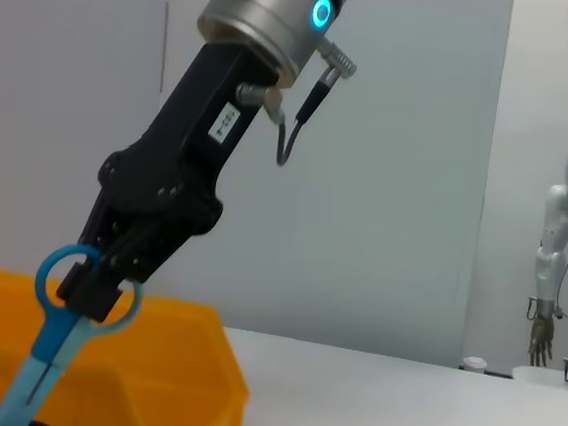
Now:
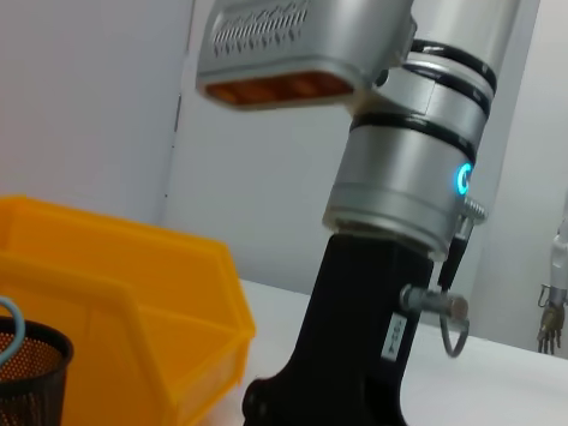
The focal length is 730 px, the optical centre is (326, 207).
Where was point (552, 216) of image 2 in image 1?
[534, 228]
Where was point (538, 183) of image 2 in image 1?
[518, 195]
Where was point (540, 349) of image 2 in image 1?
[532, 363]
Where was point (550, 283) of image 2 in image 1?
[537, 295]
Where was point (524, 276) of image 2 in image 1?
[510, 289]
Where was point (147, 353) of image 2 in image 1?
out of view
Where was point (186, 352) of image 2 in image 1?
[181, 421]
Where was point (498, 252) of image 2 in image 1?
[484, 267]
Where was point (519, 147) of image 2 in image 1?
[496, 161]
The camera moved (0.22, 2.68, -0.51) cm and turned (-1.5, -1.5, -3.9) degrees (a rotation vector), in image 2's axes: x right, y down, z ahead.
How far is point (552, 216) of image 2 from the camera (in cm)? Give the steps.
Match in image 1: (534, 228)
Lens distortion: small
With the camera's turn undone = (534, 228) rotated by (1.5, 1.5, 3.9) degrees = (553, 224)
Disparity in y = 224 − 216 = 8 px, too small to triangulate
Estimated depth ≈ 274.9 cm
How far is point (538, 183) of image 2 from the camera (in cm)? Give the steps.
Match in image 1: (518, 195)
Lens distortion: small
With the camera's turn undone = (518, 195) rotated by (1.5, 1.5, 3.9) degrees = (540, 190)
Disparity in y = 190 − 183 = 7 px, too small to triangulate
Estimated depth ≈ 275.1 cm
